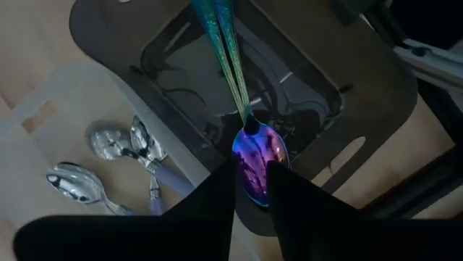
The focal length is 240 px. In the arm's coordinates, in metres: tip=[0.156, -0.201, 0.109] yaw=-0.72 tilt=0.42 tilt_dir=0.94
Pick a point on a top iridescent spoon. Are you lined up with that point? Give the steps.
Top iridescent spoon: pixel (258, 148)
Going straight down, the gripper lands at: (251, 166)
Error right in the image ~ 0.005 m
Error up in the image ~ 0.012 m
Image right, in the arm's axes = (cos(yaw), sin(yaw)) = (cos(-0.72), sin(-0.72)) = (0.752, -0.659)
Image up, in the arm's axes = (-sin(yaw), cos(yaw)) = (0.659, 0.752)
Move = error right * image right + error up * image up = 0.005 * (0.752, -0.659) + 0.012 * (0.659, 0.752) = (0.012, 0.006) m
Target = tip + move = (0.156, -0.201) + (0.012, 0.006) = (0.168, -0.195) m
Length of the move = sqrt(0.012**2 + 0.006**2) = 0.013 m
Lined up (within 0.02 m)? 0.013 < 0.02, so yes
